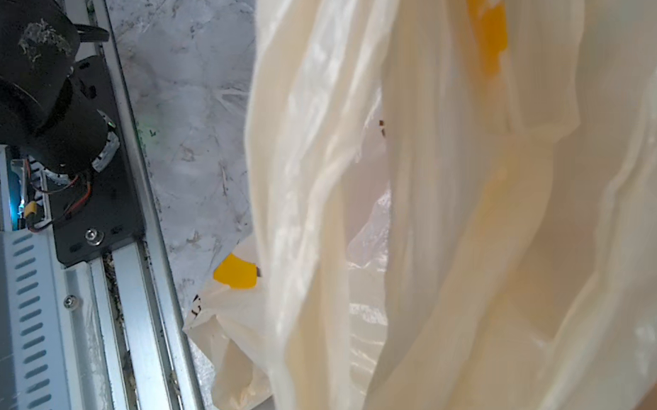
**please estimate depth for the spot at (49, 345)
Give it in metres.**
0.37 m

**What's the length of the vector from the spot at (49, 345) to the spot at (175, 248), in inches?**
5 in

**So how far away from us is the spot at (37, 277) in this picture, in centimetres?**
40 cm

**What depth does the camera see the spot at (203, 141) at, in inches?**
17 in

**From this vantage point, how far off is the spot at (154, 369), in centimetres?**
35 cm

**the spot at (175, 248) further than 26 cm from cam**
Yes

